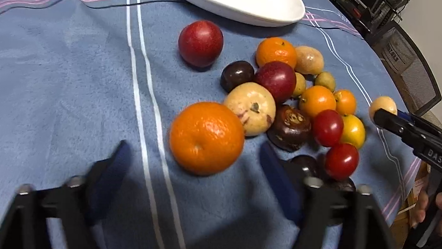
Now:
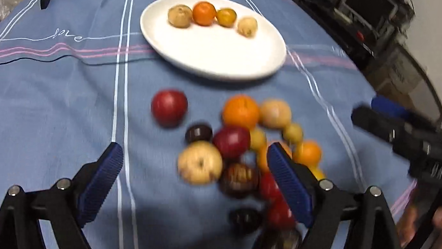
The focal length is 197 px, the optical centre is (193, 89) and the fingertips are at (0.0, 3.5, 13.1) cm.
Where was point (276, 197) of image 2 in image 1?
[335, 141]
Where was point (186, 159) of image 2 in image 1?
[237, 101]
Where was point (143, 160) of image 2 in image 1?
[176, 107]
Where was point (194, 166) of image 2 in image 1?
[249, 108]
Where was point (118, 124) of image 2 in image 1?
[137, 66]
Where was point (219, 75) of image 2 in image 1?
[249, 15]
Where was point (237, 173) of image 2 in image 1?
[289, 118]
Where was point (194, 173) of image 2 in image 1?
[250, 116]
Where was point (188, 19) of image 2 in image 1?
out of view
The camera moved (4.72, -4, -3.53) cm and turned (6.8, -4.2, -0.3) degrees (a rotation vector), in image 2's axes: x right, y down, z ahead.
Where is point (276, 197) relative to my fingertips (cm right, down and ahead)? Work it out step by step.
Match in image 1: (335, 141)
Lens distortion: too large to triangulate
Depth ≈ 14.6 cm
Right of the camera ≈ 7.3 cm
Down from the camera ≈ 9.6 cm
Offset = (right, down, depth) - fingertips = (7.3, 9.6, 14.6) - (0.0, 3.5, 13.1) = (7.3, 6.1, 1.5) cm
If I closed now, would that point be between the fingertips? no
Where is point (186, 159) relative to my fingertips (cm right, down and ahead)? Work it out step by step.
Match in image 1: (237, 101)
Lens distortion: small
Corrected for the turn = (237, 101) rotated by (-6.8, 4.2, 0.3) degrees = (253, 126)
Parallax in x = 253 - 186 = 67 px
Pixels from centre = 253 - 193 = 60 px
Depth = (focal length · move right - pixels from centre · move ahead) / parallax = (197 · 4.72 - 60 · (-3.53)) / 67 = (929.84 - (-211.8)) / 67 = 1141.64 / 67 = 17.0 cm
Right of the camera ≈ -0.7 cm
Down from the camera ≈ 6.3 cm
Offset = (right, down, depth) - fingertips = (-0.7, 6.3, 17.0) - (0.0, 3.5, 13.1) = (-0.7, 2.8, 3.9) cm
If I closed now, would that point be between the fingertips? no
